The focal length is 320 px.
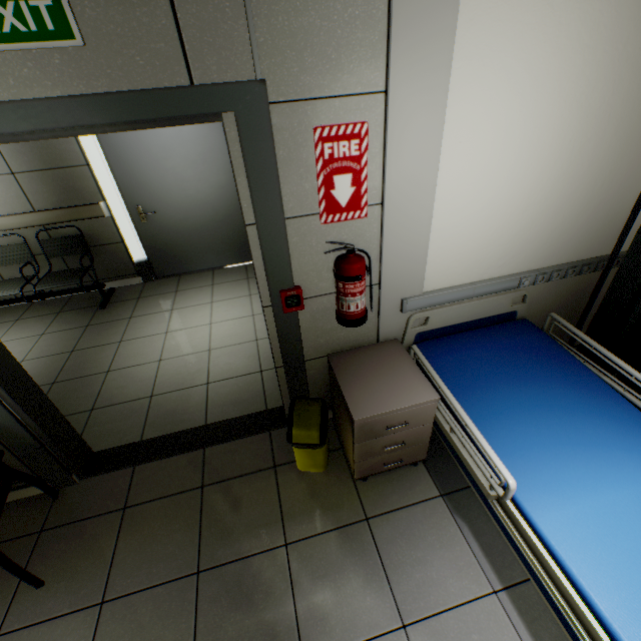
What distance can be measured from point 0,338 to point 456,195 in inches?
203

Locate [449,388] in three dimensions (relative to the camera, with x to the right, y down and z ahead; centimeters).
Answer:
(78, 41, 194)

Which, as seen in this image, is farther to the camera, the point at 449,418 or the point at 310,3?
the point at 449,418

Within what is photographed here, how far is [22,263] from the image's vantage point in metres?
4.30

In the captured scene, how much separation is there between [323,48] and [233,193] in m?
3.45

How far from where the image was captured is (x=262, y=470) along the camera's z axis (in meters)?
2.26

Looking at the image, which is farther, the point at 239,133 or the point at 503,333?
the point at 503,333

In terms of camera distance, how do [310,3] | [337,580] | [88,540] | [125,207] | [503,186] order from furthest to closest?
1. [125,207]
2. [88,540]
3. [503,186]
4. [337,580]
5. [310,3]

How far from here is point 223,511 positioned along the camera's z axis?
205 cm

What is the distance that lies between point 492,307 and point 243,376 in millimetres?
2181

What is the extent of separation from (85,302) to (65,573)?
3.57 meters

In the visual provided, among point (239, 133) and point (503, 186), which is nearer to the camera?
point (239, 133)

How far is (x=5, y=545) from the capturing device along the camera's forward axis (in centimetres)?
199

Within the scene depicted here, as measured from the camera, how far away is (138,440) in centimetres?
254

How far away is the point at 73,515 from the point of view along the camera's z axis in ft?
6.90

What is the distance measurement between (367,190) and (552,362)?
63.1 inches

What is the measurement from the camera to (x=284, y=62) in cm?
129

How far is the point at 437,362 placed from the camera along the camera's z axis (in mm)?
2096

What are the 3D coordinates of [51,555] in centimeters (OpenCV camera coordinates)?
(-161, 141, 192)

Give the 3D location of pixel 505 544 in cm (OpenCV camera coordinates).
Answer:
(104, 126, 180)

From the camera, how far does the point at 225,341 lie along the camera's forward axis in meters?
3.50

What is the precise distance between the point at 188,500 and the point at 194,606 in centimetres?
58

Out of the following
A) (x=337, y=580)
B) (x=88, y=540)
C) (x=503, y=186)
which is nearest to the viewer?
(x=337, y=580)
